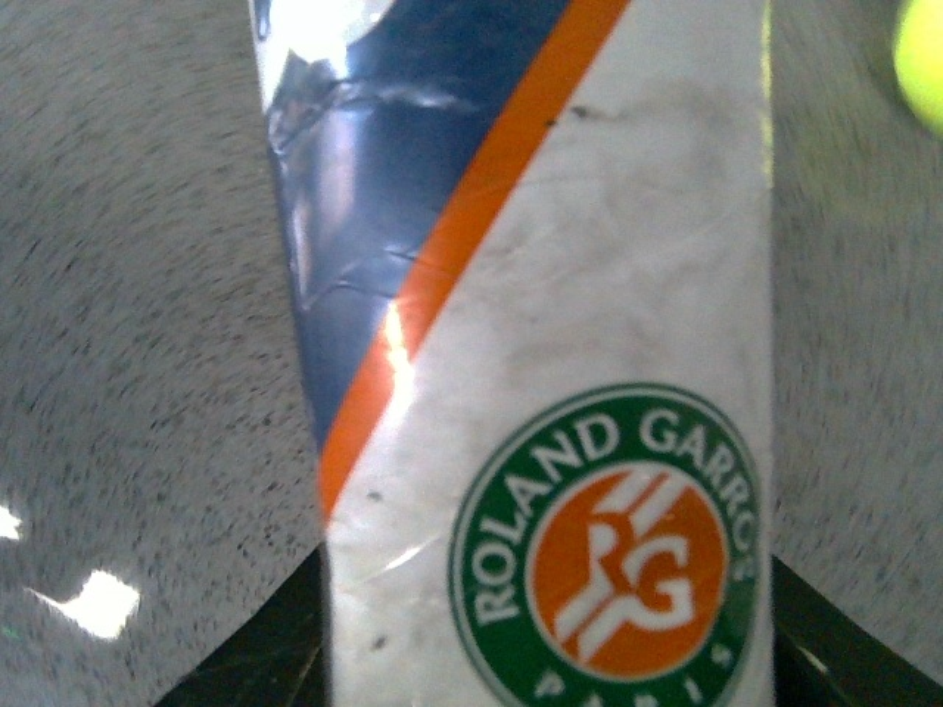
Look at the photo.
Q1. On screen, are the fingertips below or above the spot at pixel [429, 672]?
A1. above

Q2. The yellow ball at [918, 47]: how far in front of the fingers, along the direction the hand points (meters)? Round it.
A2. ~0.14 m

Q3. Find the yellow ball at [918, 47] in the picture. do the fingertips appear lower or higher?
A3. lower

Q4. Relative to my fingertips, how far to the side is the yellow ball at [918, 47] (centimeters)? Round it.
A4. 14 cm to the right

